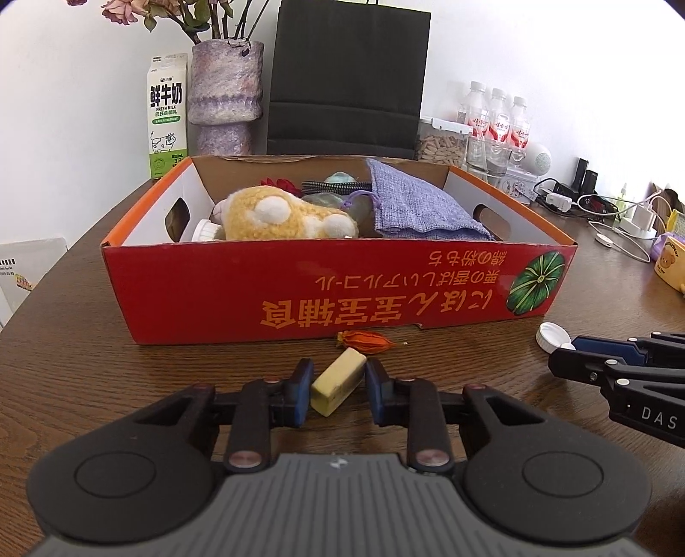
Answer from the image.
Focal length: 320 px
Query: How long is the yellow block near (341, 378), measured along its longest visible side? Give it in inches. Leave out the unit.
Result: 1.4
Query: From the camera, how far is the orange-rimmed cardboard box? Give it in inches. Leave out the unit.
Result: 6.3
